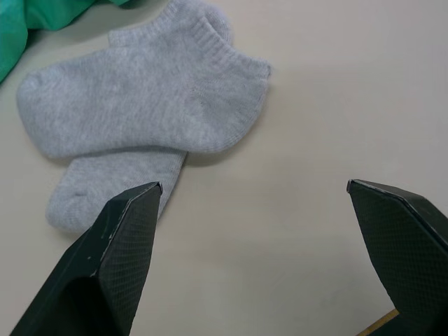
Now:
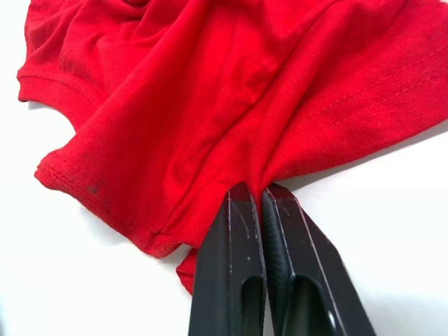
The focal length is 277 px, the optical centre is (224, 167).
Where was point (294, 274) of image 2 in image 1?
on the gripper
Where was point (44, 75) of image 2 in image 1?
out of view
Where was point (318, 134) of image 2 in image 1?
out of view
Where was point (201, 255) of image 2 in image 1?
on the gripper
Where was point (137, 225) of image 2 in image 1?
out of view
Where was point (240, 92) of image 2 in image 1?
out of view
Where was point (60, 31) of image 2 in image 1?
out of view
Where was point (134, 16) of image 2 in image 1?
out of view
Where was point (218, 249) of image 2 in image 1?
on the gripper
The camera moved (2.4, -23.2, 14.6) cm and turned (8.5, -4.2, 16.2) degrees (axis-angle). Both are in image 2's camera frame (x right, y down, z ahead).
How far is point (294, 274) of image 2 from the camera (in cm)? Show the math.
In image 1: it moves with the camera, so can't triangulate
Estimated depth ~ 5.8 cm
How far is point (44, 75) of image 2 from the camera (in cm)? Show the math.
In image 1: out of view, so can't triangulate
Estimated depth ~ 16.7 cm
